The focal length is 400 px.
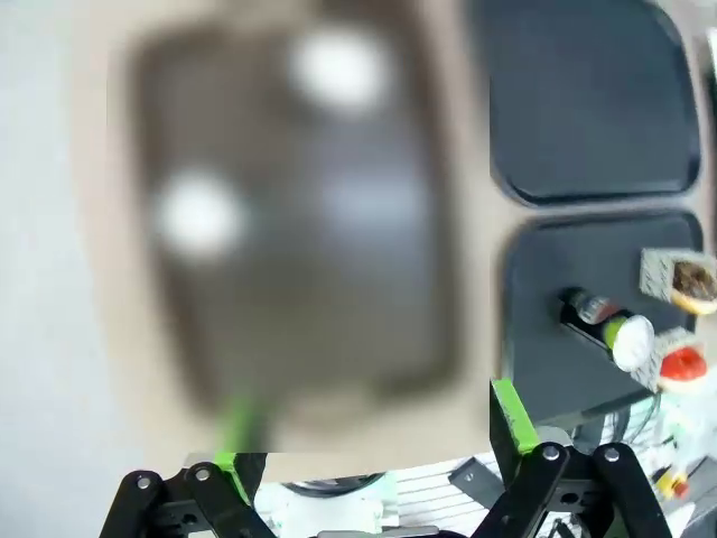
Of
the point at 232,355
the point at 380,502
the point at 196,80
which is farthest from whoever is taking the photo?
the point at 380,502

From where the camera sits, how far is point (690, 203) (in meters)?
0.419

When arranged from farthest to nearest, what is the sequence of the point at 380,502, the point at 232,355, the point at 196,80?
the point at 380,502 → the point at 232,355 → the point at 196,80

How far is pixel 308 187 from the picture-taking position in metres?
0.358

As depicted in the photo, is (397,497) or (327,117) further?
(397,497)

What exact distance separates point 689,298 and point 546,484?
0.438 metres

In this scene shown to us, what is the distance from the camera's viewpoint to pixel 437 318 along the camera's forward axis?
409 mm

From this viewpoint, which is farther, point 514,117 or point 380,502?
point 380,502

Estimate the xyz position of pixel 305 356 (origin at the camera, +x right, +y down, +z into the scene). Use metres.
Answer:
(-0.062, 0.068, 0.401)

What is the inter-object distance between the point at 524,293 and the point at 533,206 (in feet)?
0.305

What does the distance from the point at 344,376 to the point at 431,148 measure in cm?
24.3

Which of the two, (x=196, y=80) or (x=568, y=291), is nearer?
(x=196, y=80)

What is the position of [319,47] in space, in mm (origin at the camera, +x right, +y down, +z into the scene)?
(-43, -222, 325)

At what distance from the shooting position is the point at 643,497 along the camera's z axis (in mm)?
66

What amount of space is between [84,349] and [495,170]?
478 millimetres

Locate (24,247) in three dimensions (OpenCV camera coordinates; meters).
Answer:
(-0.378, -0.047, 0.332)

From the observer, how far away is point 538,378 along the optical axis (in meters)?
0.447

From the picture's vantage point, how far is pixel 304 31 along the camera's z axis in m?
0.319

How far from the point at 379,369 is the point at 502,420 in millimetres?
313

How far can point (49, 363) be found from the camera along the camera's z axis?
370 millimetres

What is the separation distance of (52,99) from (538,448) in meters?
0.485

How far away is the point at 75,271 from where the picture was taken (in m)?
0.349

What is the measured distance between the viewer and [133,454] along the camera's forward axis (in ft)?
1.356
